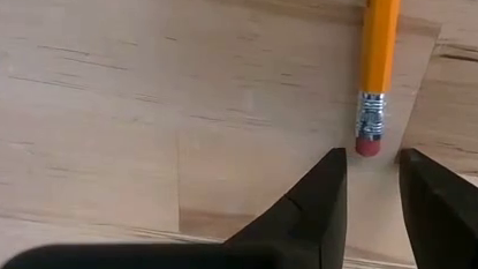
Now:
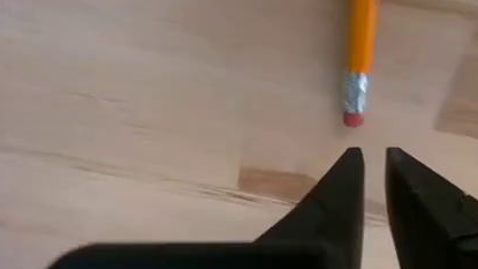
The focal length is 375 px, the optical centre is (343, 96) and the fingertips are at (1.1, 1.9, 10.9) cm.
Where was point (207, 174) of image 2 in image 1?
[143, 218]
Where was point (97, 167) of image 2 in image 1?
[15, 214]
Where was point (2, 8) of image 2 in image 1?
out of view
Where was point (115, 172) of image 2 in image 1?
[37, 218]
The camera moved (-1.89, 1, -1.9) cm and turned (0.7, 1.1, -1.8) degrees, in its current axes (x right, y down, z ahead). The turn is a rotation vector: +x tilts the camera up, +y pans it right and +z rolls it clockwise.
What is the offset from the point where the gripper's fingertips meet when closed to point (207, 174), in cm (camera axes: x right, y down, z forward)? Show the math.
Match in image 1: (143, 218)
Lens distortion: small
Without the rotation = (143, 218) rotated by (-0.7, -1.1, 1.8) degrees = (129, 218)
Disparity in x = 129 − 207 = -78 px
Pixels from centre = 129 − 343 = -214 px
Depth = (focal length × move right − pixels from centre × move ahead) / disparity = (375 × (-1.89) − (-214) × (-1.9)) / (-78) = (-708.75 − 406.6) / (-78) = -1115.35 / (-78) = 14.3 cm
Right of the camera = (x − centre x) × depth / focal length = (207 − 343) × 14.3 / 375 = -5.2 cm
Down from the camera = (y − centre y) × depth / focal length = (174 − 96) × 14.3 / 375 = 3.0 cm
From the fingertips = (right, down, depth) − fingertips = (-5.2, 3.0, 14.3) − (1.1, 1.9, 10.9) = (-6.3, 1.1, 3.4) cm
Between the fingers? no
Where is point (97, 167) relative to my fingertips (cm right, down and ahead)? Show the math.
Match in image 1: (15, 214)
Lens distortion: small
Without the rotation = (15, 214) rotated by (-0.7, -1.1, 1.8) degrees = (-3, 210)
Disparity in x = -3 − 97 = -100 px
Pixels from centre = -3 − 343 = -346 px
Depth = (focal length × move right − pixels from centre × move ahead) / disparity = (375 × (-1.89) − (-346) × (-1.9)) / (-100) = (-708.75 − 657.4) / (-100) = -1366.15 / (-100) = 13.7 cm
Right of the camera = (x − centre x) × depth / focal length = (97 − 343) × 13.7 / 375 = -9.0 cm
Down from the camera = (y − centre y) × depth / focal length = (167 − 96) × 13.7 / 375 = 2.6 cm
From the fingertips = (right, down, depth) − fingertips = (-9.0, 2.6, 13.7) − (1.1, 1.9, 10.9) = (-10.1, 0.7, 2.8) cm
Between the fingers? no
